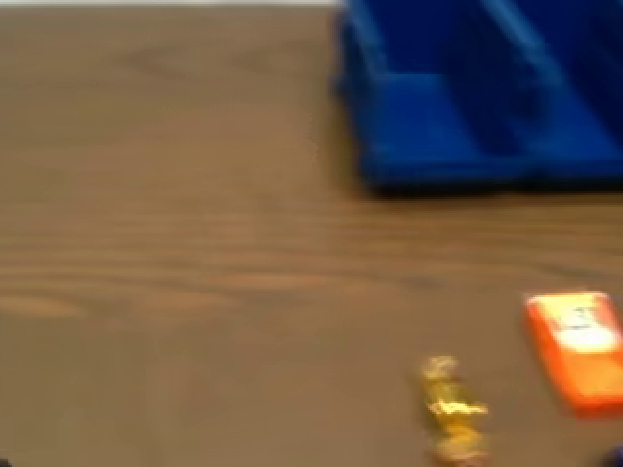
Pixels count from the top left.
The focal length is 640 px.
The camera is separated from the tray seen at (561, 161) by 370 millimetres.
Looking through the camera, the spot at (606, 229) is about 381 millimetres away.
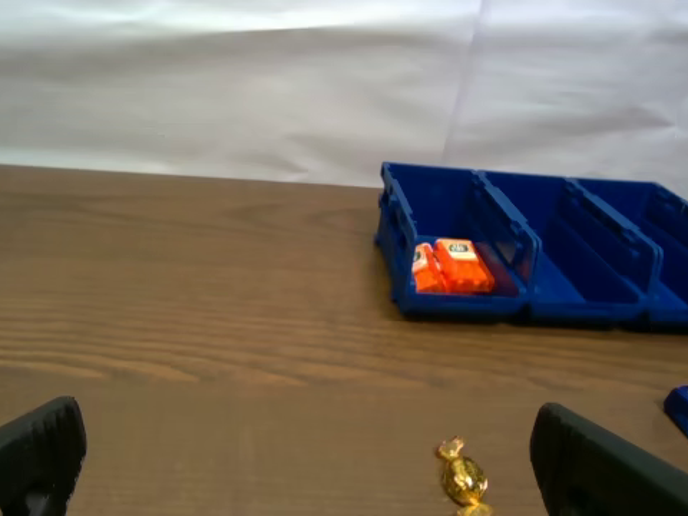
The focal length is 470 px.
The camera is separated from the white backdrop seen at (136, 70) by 508 millimetres.
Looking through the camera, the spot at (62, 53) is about 490 millimetres away.
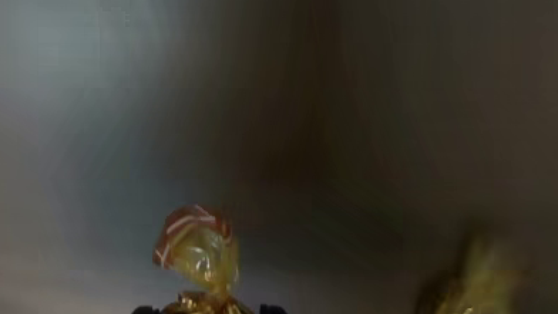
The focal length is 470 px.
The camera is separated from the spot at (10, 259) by 132 millimetres.
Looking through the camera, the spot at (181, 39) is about 122 millimetres away.
